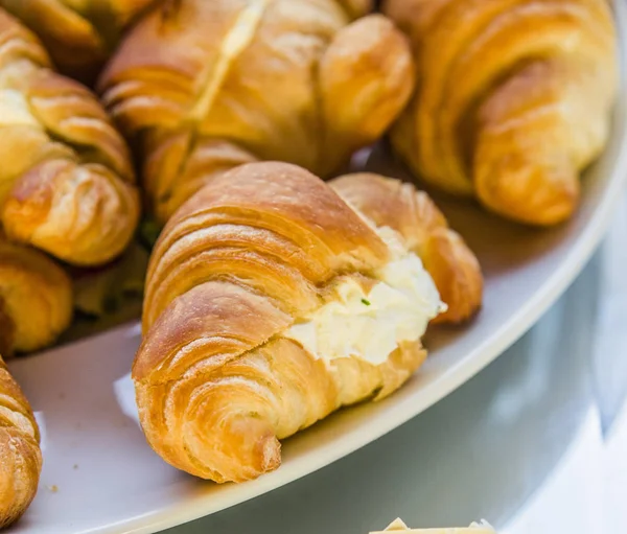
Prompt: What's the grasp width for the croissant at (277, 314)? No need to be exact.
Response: 7 cm

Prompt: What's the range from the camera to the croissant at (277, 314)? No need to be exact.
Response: 34 cm

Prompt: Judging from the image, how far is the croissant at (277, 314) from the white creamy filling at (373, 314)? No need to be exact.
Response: 3 cm

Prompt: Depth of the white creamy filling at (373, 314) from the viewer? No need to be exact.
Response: 36 cm

